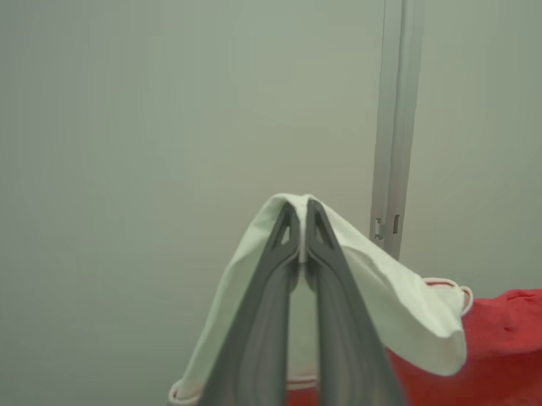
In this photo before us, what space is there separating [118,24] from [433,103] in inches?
17.62

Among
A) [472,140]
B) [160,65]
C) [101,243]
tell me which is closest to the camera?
[160,65]

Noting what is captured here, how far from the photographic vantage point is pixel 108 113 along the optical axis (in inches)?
13.43

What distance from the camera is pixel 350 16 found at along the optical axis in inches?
14.34

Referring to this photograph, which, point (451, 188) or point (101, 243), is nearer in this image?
point (101, 243)

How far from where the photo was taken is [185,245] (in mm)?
394

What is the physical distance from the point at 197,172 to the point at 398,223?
0.325m

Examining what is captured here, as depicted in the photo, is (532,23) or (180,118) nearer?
(180,118)

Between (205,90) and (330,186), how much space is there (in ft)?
0.707

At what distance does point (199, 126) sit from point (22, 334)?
37.6 cm

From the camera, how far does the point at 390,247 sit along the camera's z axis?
1.481 ft

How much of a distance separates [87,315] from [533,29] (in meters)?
0.834

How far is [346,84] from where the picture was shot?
37.8 centimetres

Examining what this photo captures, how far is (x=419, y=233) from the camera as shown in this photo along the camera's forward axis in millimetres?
457

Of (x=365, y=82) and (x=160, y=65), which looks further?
(x=365, y=82)

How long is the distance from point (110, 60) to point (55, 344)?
1.285 feet

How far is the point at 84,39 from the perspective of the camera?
1.052 feet

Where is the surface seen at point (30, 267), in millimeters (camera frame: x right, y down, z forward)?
(-311, 84, 371)

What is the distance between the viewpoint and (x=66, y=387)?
1.372ft

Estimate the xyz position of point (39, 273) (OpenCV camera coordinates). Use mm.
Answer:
(-301, 93, 375)

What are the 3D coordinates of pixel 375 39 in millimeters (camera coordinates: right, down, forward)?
(150, -236, 375)

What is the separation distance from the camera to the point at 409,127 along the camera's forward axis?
16.02 inches

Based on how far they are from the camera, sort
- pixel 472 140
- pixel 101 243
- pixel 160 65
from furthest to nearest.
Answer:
pixel 472 140
pixel 101 243
pixel 160 65
